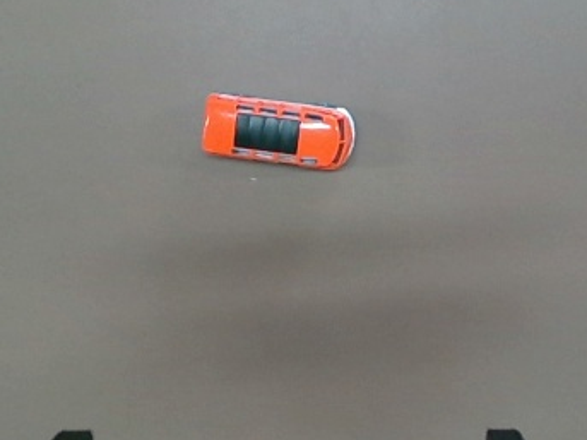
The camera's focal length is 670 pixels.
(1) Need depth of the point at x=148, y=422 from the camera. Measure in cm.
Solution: ~63.9 cm
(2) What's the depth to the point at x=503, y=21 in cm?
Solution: ~53.7 cm
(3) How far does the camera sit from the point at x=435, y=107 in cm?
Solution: ~55.7 cm
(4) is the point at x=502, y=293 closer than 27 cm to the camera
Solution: no
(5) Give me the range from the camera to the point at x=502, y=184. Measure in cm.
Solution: ~56.5 cm
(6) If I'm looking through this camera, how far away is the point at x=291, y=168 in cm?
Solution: ~57.8 cm
